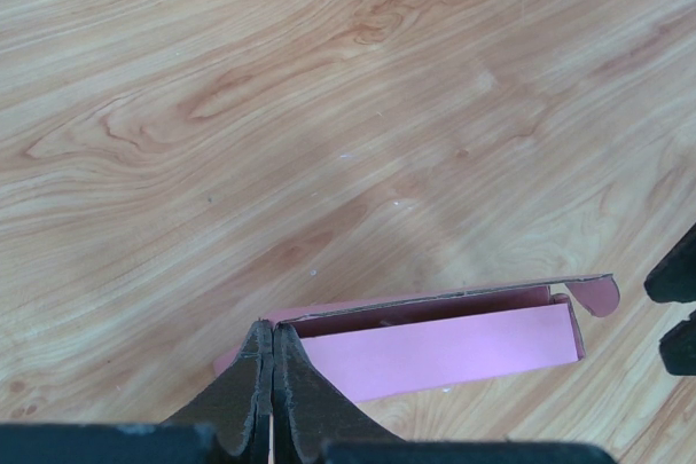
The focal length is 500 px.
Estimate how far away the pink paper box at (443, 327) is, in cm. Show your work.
Physical span ≈ 3.1 cm
Opposite edges: (440, 292), (450, 384)
Span in pixels = √((450 - 440)² + (384 - 292)²) = 93 px
Distance = focal length × physical span / span in pixels = 500 × 3.1 / 93 = 16.7 cm
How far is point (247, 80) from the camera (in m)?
0.282
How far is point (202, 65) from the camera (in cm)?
27.7
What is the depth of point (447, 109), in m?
0.317
